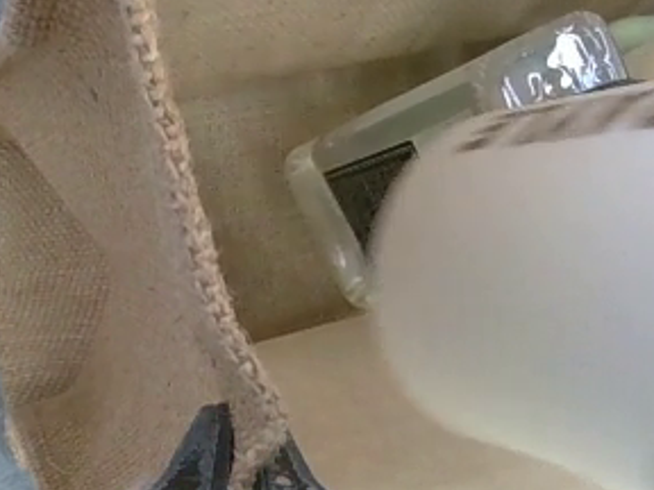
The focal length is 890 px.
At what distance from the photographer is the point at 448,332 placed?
149 mm

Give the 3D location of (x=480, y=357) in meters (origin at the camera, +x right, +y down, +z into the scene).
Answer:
(0.024, 0.018, 0.143)

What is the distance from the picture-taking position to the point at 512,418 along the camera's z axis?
0.469 feet

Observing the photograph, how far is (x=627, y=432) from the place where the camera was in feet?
0.401

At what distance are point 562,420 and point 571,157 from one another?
0.039 m

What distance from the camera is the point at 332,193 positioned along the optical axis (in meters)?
0.350

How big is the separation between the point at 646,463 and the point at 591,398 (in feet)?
0.037

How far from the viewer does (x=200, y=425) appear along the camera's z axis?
128 mm

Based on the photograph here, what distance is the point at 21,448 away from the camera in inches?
12.16

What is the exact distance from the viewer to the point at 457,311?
0.147m

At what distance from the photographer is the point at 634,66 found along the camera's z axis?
281 millimetres

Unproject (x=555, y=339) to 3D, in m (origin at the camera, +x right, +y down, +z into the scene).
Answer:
(0.032, 0.014, 0.129)

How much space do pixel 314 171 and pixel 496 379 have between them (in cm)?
21.8

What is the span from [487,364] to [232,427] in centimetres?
4.3

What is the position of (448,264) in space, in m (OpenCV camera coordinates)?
(0.020, 0.003, 0.148)

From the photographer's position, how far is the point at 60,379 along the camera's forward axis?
30.3cm
